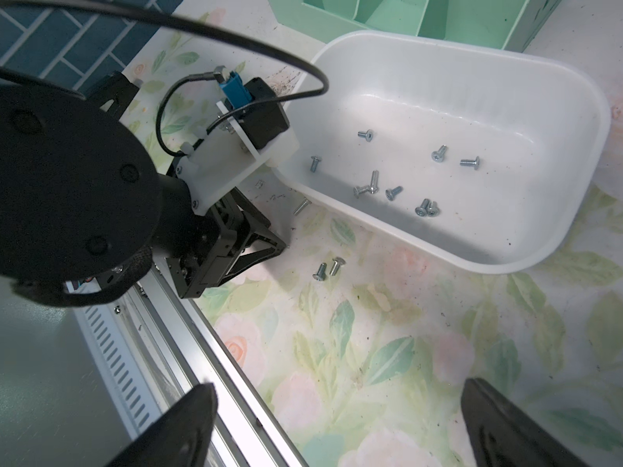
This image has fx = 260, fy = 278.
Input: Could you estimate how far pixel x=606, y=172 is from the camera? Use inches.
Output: Somewhere near 8.1 inches.
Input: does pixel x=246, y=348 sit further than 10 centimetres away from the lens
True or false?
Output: true
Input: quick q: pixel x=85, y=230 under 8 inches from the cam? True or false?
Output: true
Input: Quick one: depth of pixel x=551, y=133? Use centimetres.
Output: About 21.6 centimetres.
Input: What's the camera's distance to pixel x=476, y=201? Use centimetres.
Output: 23.6 centimetres or so.
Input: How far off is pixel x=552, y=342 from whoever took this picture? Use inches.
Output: That's 7.4 inches.
